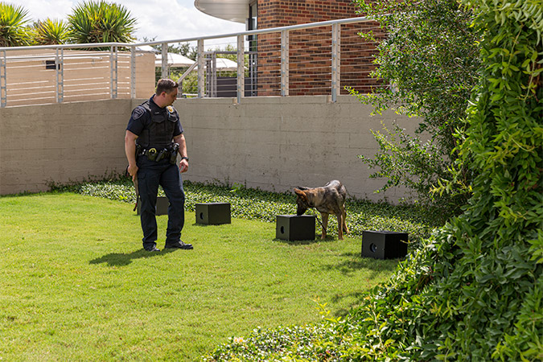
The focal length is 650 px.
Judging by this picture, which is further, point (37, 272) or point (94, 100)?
point (94, 100)

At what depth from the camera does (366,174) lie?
1171 centimetres

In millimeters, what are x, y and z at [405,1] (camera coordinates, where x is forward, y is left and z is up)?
(7336, -1496, 2015)

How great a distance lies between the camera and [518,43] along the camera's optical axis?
3.17 metres

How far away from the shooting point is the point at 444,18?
691cm

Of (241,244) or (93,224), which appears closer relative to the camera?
(241,244)

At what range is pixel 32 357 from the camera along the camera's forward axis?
15.2 feet

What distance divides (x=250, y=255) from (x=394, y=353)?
4274 millimetres

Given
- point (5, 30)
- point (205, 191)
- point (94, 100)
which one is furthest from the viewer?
point (5, 30)

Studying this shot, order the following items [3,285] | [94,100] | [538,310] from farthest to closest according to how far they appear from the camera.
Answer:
[94,100], [3,285], [538,310]

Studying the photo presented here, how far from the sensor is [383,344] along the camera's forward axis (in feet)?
13.1

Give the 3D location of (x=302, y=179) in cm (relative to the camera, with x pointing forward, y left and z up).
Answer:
(1279, -60, 2)

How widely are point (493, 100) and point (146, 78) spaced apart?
15637mm

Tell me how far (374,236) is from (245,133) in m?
6.68

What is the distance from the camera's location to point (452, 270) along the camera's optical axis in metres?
3.76

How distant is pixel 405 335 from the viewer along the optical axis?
12.7 ft

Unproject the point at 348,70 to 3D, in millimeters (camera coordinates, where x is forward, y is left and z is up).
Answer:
(15875, -1873, 2682)

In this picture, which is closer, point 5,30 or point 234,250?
point 234,250

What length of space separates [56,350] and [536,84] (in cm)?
370

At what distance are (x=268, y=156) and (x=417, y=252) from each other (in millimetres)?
9332

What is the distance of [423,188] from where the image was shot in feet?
25.5

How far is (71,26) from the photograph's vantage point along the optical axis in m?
24.7

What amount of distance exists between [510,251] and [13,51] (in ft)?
58.3
